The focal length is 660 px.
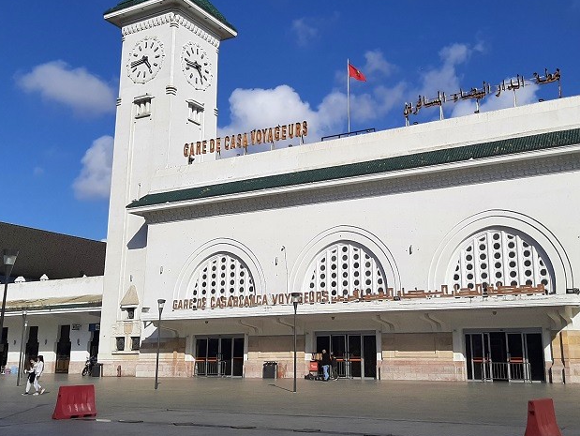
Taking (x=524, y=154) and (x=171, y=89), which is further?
(x=171, y=89)

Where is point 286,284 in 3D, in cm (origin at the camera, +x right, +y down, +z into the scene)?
(-18, 329, 3257)

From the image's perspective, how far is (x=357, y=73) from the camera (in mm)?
35327

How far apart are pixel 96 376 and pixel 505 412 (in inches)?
1134

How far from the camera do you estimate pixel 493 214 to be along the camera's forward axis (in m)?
27.9

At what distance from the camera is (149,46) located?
42.7m

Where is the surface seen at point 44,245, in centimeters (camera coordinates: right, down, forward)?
(-2194, 243, 5979)

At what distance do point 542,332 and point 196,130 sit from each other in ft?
82.8

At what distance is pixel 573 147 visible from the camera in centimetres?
2563

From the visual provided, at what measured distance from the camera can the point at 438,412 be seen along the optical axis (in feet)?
50.4

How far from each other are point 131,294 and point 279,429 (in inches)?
1110

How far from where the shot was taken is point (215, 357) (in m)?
35.1

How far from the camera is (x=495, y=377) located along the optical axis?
89.9 feet

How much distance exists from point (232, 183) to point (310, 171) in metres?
4.83

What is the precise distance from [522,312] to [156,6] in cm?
2985

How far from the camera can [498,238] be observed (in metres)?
27.9

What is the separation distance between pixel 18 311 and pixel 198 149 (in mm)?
16344

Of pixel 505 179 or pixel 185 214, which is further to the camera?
pixel 185 214

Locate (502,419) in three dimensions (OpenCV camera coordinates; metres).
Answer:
(4.48, 4.25, 13.71)

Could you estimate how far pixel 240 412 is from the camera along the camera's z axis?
16.3m

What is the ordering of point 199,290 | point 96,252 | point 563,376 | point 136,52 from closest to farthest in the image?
point 563,376 < point 199,290 < point 136,52 < point 96,252

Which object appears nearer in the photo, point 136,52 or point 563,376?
point 563,376

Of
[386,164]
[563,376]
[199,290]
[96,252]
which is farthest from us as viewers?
[96,252]
